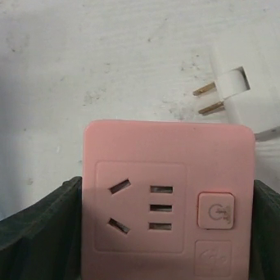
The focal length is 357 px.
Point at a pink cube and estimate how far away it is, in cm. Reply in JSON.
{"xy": [168, 206], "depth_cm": 11.9}
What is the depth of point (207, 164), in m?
0.117
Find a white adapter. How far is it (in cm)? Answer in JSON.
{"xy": [266, 84], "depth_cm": 19.5}
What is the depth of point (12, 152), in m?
0.265
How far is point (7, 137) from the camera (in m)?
0.268
